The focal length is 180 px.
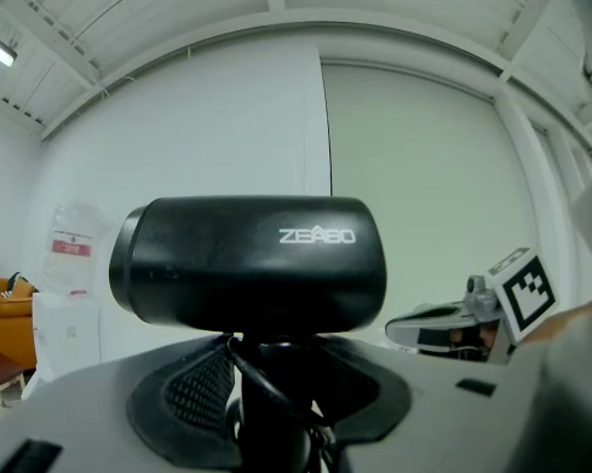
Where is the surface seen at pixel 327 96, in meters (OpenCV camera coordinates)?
(0.217, -0.874, 0.995)

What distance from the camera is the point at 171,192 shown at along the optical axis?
71.0 cm

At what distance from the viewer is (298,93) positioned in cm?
79.8

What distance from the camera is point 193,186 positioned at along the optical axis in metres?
0.707

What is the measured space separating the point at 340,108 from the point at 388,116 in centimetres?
28.5

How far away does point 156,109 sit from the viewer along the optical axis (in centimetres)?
87.4

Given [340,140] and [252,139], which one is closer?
[252,139]

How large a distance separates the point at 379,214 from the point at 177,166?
98.0cm

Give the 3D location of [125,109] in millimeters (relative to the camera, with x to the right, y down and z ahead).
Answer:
(-1345, -1082, 938)

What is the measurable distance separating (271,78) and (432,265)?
126.8 cm

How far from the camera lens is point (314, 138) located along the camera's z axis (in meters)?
0.725

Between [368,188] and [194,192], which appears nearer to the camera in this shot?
[194,192]

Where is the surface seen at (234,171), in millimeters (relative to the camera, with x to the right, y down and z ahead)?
(-251, -276, 710)

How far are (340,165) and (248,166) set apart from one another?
451 millimetres

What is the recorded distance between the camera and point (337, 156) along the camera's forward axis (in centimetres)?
88.9

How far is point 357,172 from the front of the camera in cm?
86.6

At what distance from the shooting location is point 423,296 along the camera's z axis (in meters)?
0.729

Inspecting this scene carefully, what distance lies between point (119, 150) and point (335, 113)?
1403 mm

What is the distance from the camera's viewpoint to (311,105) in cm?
77.2

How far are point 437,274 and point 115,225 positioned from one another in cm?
162.4

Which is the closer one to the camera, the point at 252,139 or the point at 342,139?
the point at 252,139
